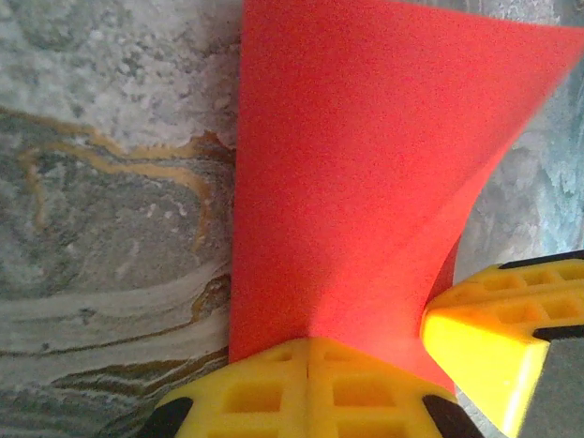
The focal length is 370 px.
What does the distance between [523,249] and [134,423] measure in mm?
196

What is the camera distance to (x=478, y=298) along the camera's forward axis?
0.124 meters

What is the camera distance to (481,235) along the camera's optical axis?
0.492ft

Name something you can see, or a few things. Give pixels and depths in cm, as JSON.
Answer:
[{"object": "red paper", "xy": [369, 163], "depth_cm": 8.8}]

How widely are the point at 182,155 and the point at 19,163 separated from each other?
0.073 feet

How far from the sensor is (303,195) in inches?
3.05

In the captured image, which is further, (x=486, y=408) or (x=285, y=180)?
(x=486, y=408)

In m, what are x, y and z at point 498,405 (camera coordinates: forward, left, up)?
(0.107, -0.062, -0.056)

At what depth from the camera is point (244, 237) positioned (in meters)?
0.072

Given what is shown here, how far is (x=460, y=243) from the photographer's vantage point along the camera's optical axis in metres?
0.139

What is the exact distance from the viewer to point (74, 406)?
0.197ft

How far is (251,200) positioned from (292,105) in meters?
0.020

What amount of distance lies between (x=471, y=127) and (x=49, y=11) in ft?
0.367

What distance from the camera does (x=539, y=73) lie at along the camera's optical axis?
148 mm

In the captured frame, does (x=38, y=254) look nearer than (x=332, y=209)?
Yes

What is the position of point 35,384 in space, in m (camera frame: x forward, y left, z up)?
(0.056, 0.039, -0.025)

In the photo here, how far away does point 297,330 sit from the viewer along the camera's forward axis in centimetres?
8.8

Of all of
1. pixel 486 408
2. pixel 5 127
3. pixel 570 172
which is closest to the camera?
pixel 5 127
